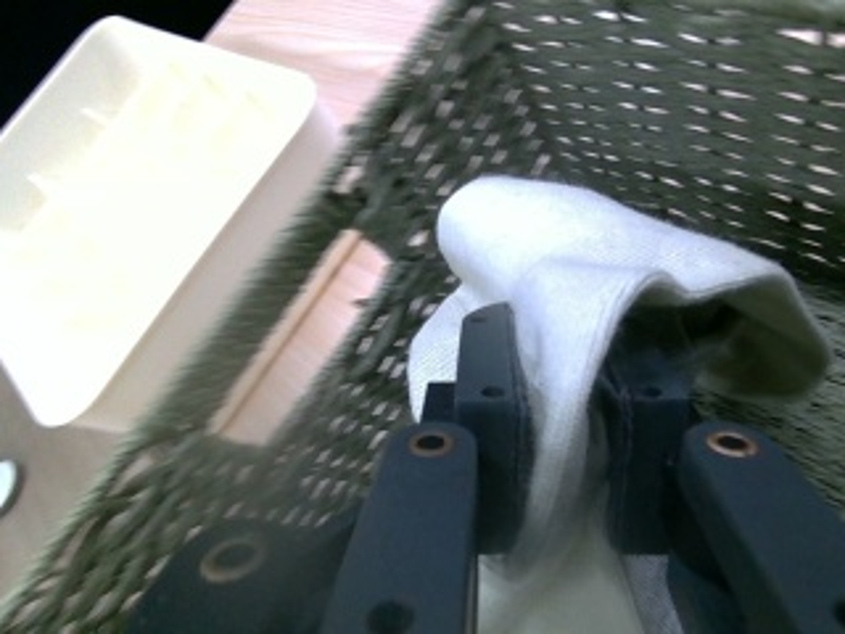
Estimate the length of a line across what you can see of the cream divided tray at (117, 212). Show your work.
Physical span ≈ 19.9 cm
Edges: (2, 362), (237, 56)
Apparent span = √((237 - 2)² + (362 - 56)²) = 386 px
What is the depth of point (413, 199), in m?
0.201
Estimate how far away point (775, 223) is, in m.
0.205
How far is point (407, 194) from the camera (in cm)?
19.9
